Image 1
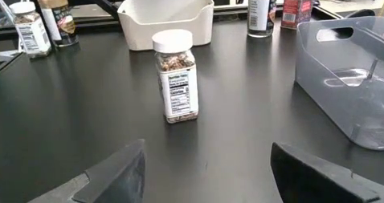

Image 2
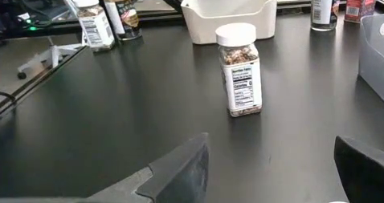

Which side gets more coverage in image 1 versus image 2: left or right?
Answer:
Right
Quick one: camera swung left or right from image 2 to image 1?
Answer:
Right
